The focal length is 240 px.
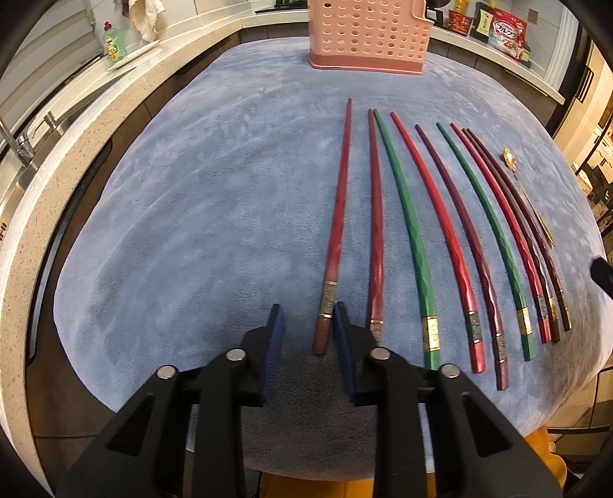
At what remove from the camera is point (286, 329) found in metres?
0.12

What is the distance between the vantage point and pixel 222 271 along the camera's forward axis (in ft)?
0.45

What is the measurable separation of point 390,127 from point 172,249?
8.45 inches

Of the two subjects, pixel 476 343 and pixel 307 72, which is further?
pixel 307 72

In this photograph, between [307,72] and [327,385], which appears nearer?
[327,385]

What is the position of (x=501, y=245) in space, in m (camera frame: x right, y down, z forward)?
(0.149, -0.002, 0.136)

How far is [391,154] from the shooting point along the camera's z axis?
0.17 meters

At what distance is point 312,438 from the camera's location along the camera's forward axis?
0.09 m

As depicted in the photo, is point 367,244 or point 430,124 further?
point 430,124

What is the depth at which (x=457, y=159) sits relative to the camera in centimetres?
17.9

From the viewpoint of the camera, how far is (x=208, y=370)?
67mm

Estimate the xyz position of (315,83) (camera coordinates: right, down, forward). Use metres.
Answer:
(0.010, -0.206, 0.242)

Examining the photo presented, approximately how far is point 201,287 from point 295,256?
0.06 meters

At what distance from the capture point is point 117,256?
140mm

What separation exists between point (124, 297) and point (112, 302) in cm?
1.5

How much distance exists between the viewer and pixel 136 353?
112 millimetres

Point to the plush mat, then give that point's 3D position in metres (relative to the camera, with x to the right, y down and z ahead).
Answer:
(192,230), at (-0.080, -0.013, 0.149)

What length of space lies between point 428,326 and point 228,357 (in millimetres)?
104
